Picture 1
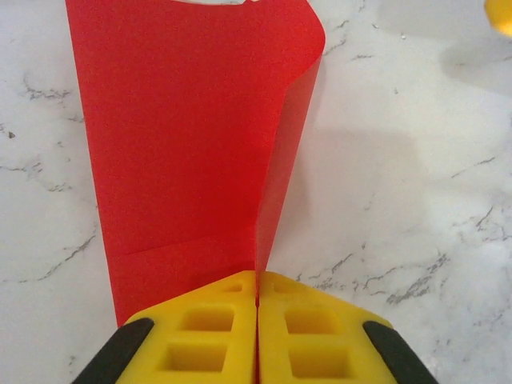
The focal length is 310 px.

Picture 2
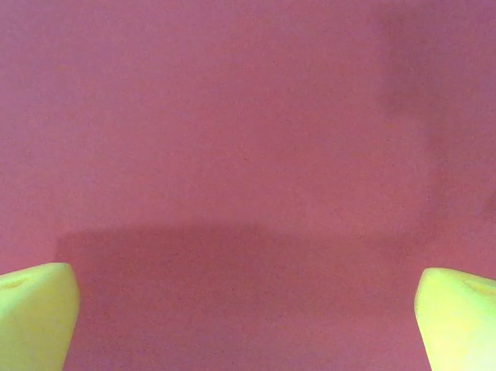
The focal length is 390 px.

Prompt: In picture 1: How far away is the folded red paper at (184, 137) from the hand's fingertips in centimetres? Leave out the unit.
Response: 5.8

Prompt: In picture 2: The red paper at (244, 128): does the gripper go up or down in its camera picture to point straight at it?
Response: up

